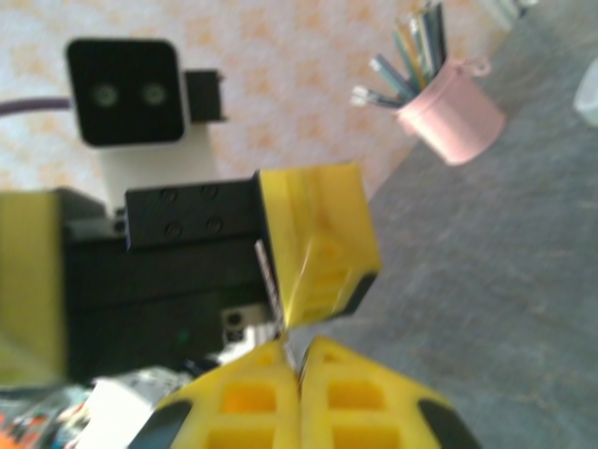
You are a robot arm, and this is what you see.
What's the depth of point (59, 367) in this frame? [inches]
4.2

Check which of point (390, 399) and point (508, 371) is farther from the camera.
point (508, 371)

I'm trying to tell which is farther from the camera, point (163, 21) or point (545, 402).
point (163, 21)

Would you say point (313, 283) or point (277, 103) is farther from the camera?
point (277, 103)

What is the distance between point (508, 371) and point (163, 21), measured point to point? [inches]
26.7

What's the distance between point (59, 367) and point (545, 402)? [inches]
11.1

